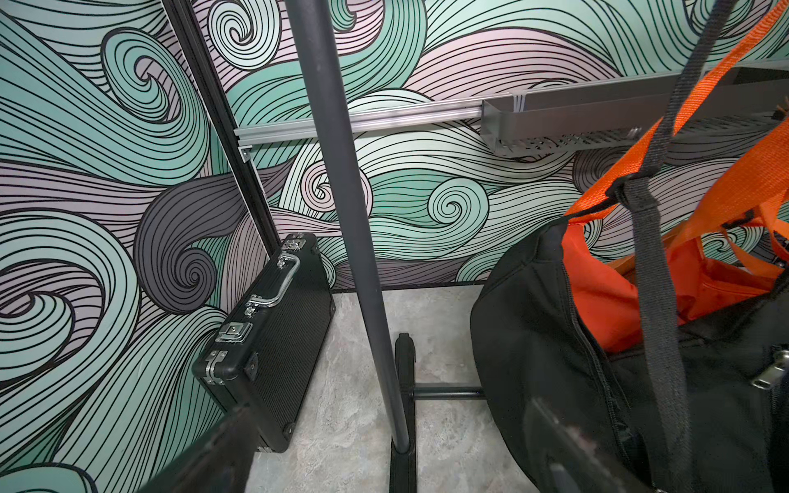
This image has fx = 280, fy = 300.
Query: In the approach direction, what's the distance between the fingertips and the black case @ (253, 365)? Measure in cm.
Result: 19.1 cm
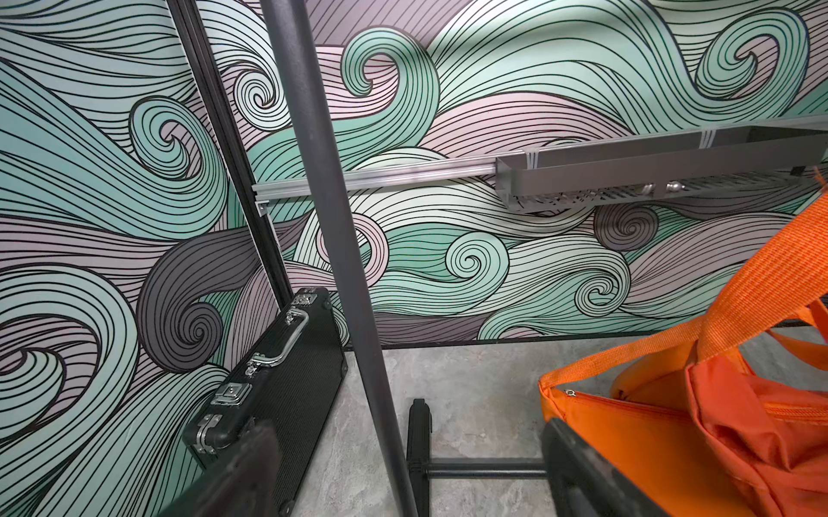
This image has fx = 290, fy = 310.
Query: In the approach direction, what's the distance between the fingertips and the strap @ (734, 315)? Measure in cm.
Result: 11.1 cm
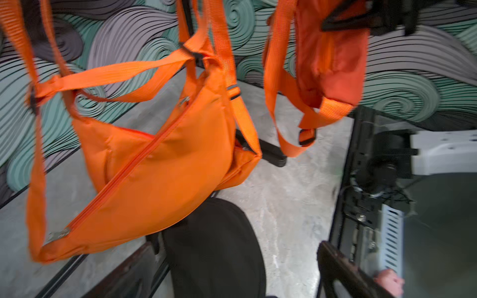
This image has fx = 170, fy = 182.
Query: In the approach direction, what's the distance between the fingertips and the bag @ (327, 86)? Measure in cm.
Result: 19.6 cm
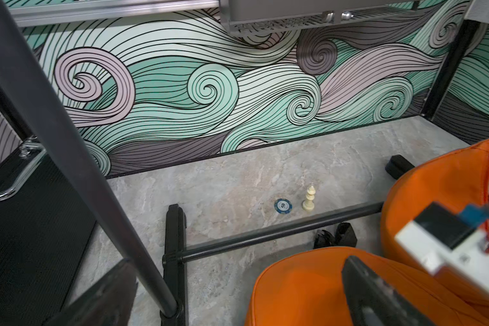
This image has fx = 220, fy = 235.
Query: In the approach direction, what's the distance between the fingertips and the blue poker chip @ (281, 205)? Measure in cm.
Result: 32.5 cm
